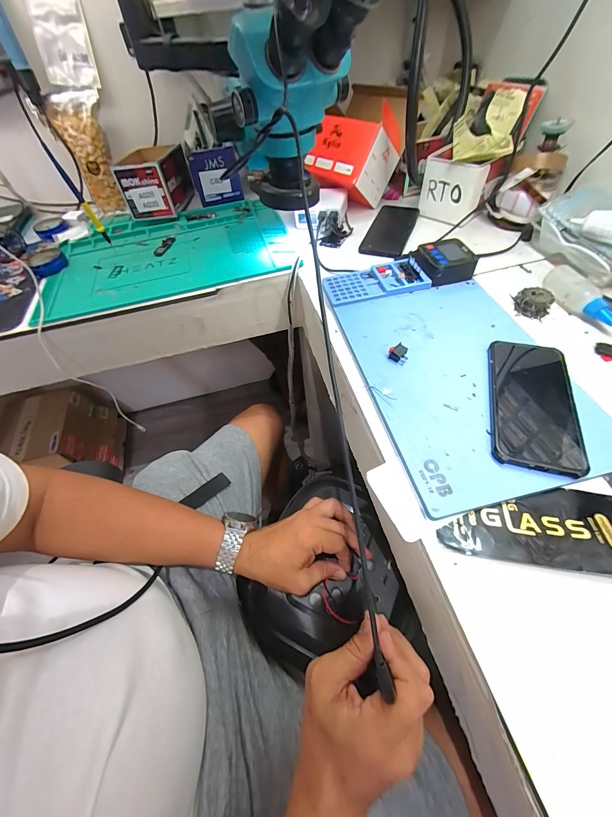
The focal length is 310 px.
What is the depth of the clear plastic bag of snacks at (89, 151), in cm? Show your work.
Edge pixels: (75, 90), (105, 213)
True size ≈ 26.2 cm
Apparent size = √((105 − 75)² + (213 − 90)²) = 127 px
Depth = focal length × true size ÷ apparent size = 310 × 26.2 ÷ 127 = 64.0 cm
